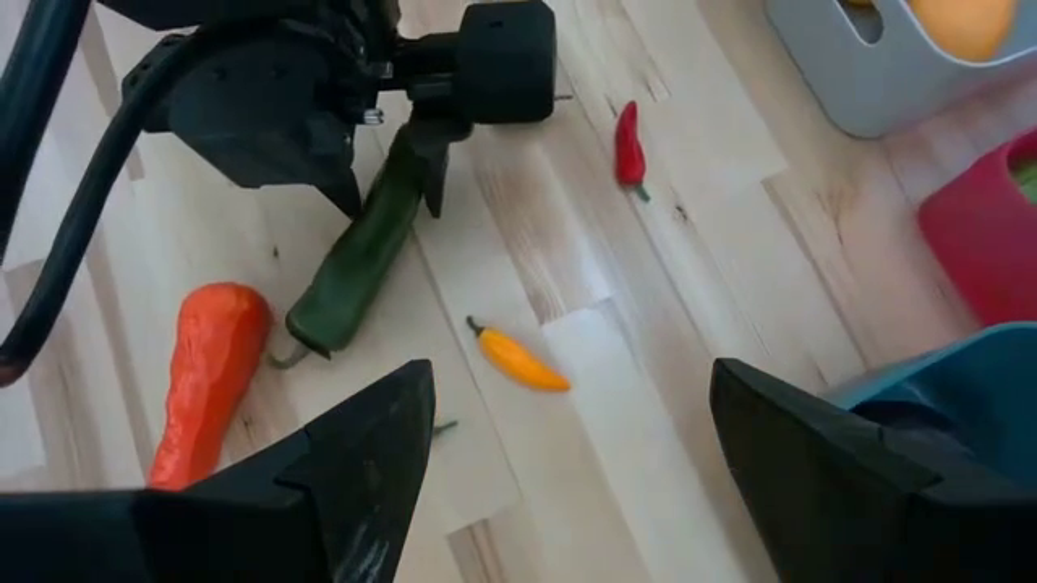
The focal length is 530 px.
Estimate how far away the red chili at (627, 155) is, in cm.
32.5
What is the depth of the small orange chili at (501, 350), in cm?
28.6
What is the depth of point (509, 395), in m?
0.281
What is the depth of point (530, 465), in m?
0.273
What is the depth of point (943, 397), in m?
0.270
